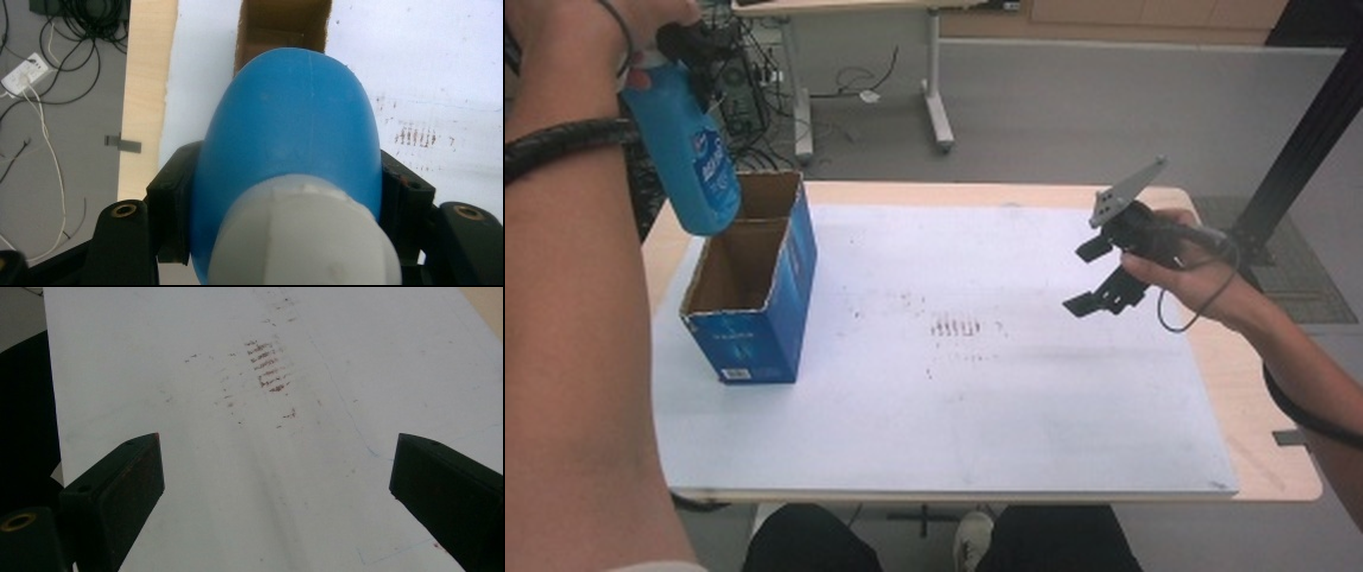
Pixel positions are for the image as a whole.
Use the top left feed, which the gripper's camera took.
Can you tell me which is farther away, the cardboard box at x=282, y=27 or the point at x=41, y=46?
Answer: The point at x=41, y=46 sits farther back.
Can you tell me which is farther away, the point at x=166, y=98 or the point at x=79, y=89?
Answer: The point at x=79, y=89 sits farther back.
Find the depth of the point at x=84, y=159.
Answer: I'd say 123.1 cm.
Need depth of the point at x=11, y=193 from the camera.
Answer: About 126.6 cm.
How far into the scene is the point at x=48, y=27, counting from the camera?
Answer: It's about 115.9 cm away.
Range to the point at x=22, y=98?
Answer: Around 120.6 cm.
